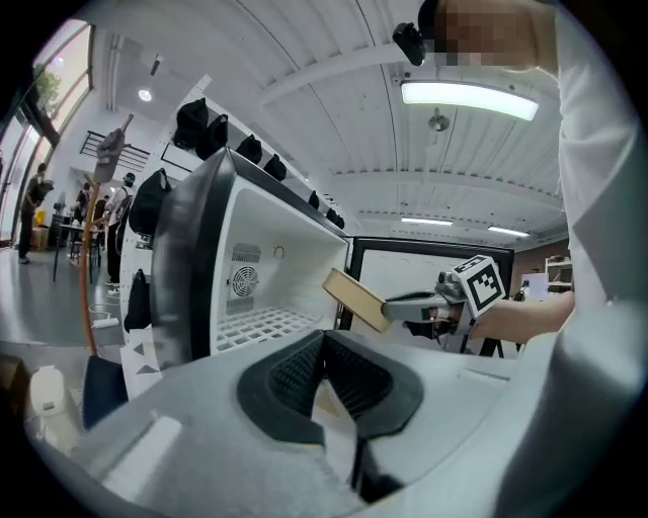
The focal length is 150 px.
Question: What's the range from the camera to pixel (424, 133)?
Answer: 137.3 centimeters

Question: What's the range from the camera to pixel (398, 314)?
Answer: 22.3 centimeters

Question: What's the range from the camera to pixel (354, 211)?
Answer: 443.0 centimeters

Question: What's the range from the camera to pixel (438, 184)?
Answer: 206.1 centimeters

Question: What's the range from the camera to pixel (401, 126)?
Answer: 141.1 centimeters

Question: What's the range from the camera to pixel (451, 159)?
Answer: 161.8 centimeters

